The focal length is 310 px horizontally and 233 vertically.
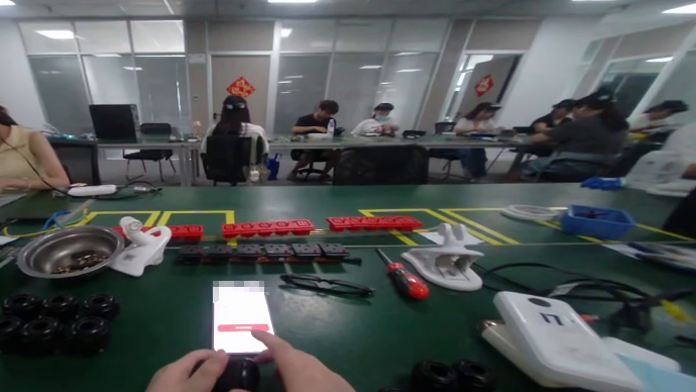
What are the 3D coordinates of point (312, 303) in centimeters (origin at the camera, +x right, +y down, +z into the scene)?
(-4.5, 20.6, 45.2)

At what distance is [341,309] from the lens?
449 millimetres

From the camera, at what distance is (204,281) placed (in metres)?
0.450

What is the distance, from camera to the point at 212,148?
94.78 inches

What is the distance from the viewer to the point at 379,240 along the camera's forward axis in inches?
30.39

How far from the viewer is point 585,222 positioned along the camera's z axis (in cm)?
95.5

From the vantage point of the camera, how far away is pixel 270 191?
4.310 m

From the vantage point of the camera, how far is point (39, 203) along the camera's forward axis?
2.528ft

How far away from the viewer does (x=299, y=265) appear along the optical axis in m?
0.562

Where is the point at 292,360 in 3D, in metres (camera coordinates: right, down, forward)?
(-0.038, 0.177, 0.238)

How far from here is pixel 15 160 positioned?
90.3cm

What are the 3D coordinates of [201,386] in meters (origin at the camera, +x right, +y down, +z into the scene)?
(-0.102, 0.192, 0.196)
